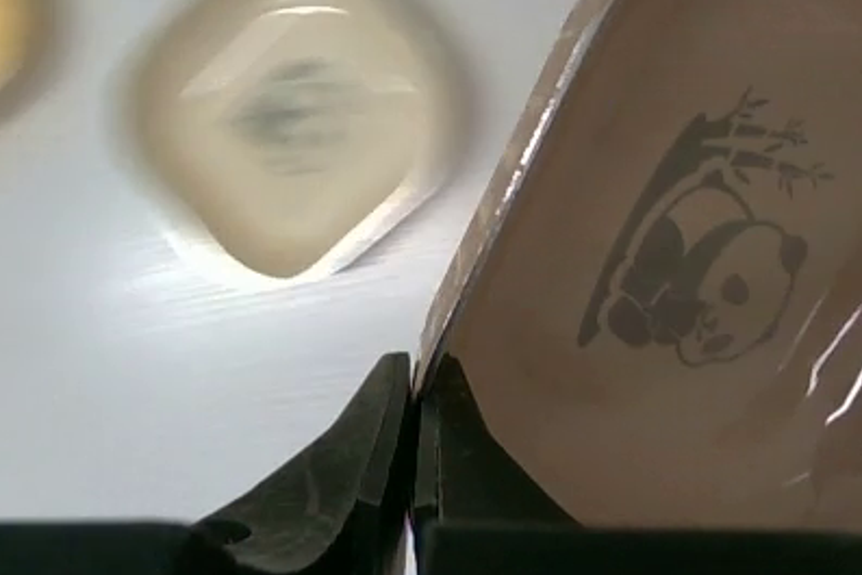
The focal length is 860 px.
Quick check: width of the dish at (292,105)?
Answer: Approximately 0.15 m.
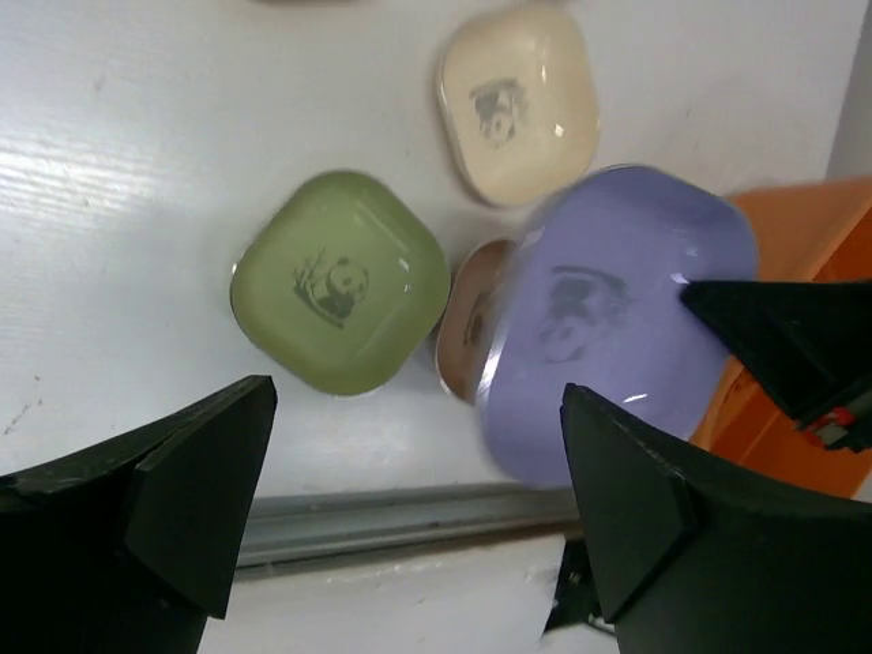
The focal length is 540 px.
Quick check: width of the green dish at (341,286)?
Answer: Approximately 0.14 m.
